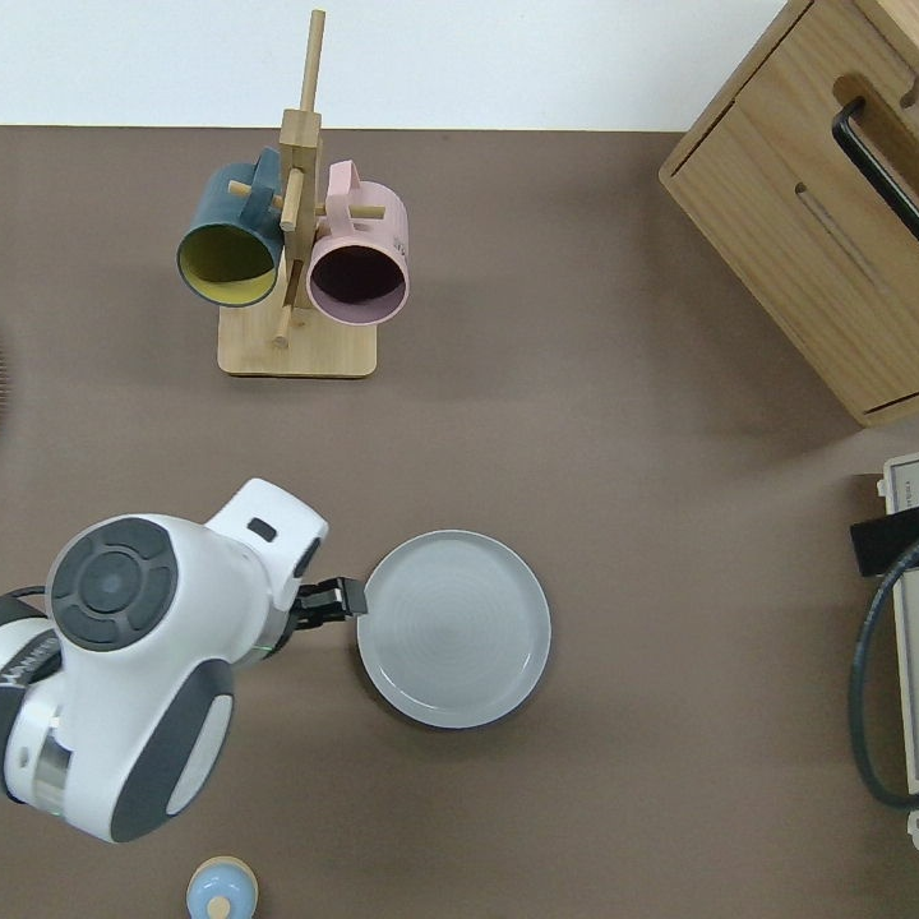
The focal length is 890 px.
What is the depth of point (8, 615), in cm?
51.0
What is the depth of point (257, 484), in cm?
59.8
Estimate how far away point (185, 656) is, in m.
0.462
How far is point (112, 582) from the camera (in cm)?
43.8
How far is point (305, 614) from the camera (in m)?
0.663
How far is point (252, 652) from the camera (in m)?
0.561
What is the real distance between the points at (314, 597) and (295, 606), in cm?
2.7
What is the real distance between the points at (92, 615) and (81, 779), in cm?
8.9
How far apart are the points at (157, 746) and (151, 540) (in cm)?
10.7
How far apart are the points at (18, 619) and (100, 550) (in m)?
0.101
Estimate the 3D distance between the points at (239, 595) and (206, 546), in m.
0.044
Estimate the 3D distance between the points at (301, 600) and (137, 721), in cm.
22.6
